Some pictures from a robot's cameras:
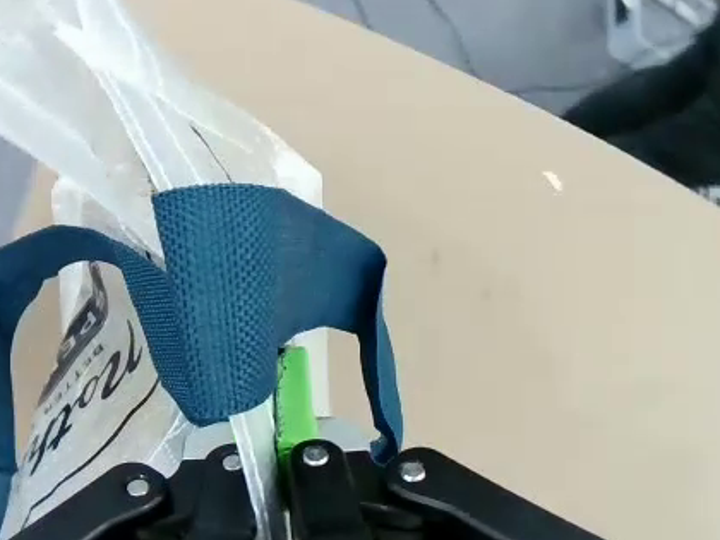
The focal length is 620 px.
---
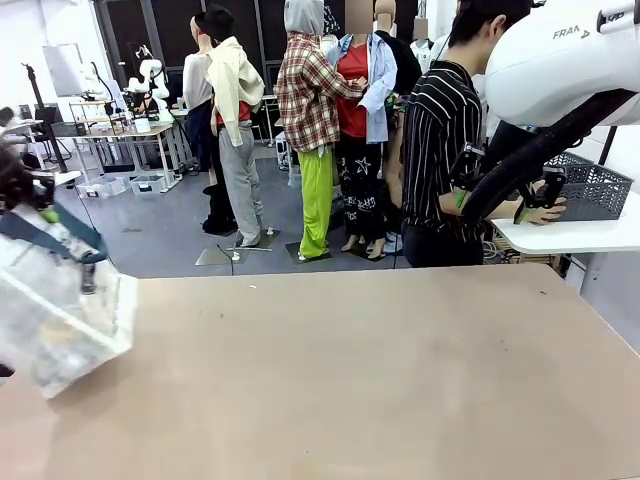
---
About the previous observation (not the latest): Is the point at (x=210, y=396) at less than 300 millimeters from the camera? Yes
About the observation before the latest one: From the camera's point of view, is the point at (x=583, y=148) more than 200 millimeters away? Yes
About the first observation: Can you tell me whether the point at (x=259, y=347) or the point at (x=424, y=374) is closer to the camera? That would be the point at (x=259, y=347).
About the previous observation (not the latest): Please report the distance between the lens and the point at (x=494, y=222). 527 millimeters or so.
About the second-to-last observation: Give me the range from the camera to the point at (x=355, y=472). The camera is 113 millimeters from the point at (x=355, y=472).
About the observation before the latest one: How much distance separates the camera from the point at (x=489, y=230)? That's 525 millimeters.
